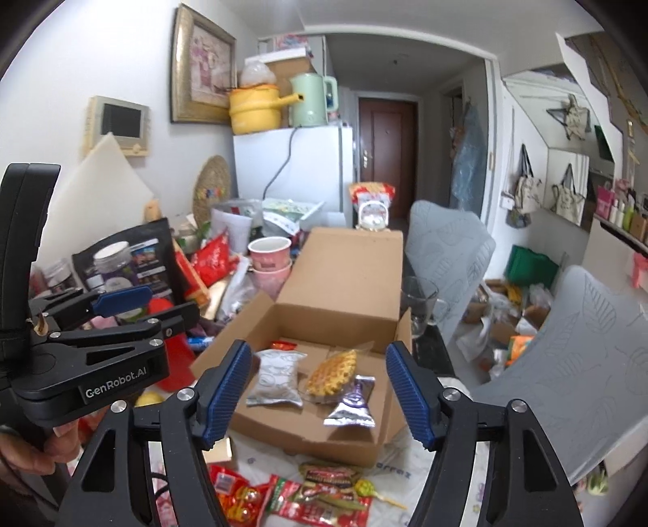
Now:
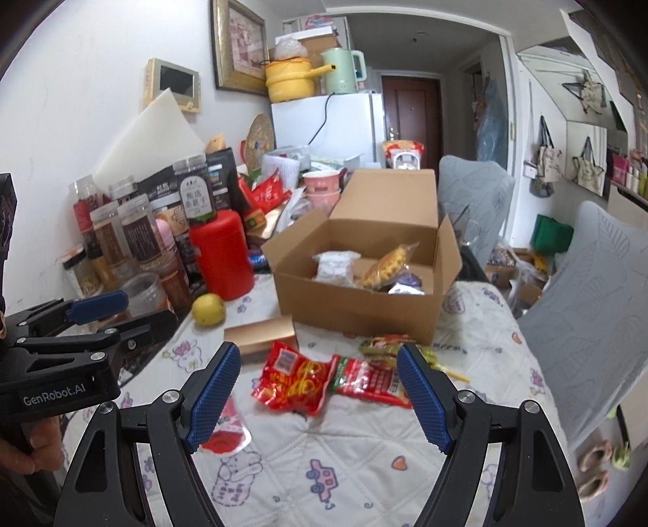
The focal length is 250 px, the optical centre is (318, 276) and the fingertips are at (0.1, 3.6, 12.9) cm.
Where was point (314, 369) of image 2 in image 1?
[250, 496]
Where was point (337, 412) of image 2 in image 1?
out of view
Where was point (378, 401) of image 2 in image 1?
[312, 525]
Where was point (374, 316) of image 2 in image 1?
[311, 448]
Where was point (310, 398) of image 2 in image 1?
[246, 524]
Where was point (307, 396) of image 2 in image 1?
[243, 523]
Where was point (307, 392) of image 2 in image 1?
[243, 520]
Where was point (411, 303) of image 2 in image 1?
[348, 449]
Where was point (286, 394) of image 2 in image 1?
[227, 513]
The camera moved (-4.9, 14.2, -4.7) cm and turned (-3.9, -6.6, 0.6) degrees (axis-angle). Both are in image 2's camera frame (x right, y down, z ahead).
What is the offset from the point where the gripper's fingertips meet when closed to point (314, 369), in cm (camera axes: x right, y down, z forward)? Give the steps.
Match in image 1: (250, 496)
Lens distortion: too large to triangulate
Depth by eye ~ 27.6 cm
Right of the camera ~ -0.4 cm
Down from the camera ~ 10.7 cm
From the fingertips = (right, down, depth) - fingertips = (-0.4, 10.7, 27.6) - (0.1, 3.6, 12.9) = (-0.5, 7.1, 14.7) cm
If I closed now, would that point be between the fingertips? no
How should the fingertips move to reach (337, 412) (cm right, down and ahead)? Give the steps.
Match in image 1: out of view, so can't triangulate
Depth by eye ~ 24.8 cm
Right of the camera ~ 2.2 cm
Down from the camera ~ 15.1 cm
From the fingertips = (right, down, depth) - fingertips = (2.2, 15.1, 24.8) - (0.1, 3.6, 12.9) = (2.1, 11.5, 11.9) cm
If I closed now, would that point be between the fingertips? no
